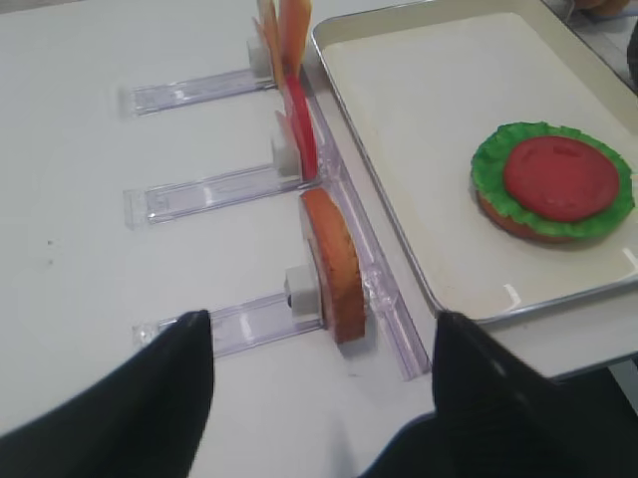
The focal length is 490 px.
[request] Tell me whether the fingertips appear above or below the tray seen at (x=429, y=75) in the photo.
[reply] below
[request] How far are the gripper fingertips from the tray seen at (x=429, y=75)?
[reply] about 41.9 centimetres
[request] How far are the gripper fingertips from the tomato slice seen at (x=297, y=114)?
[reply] about 25.7 centimetres
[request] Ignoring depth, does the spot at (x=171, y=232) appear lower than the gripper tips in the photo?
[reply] no
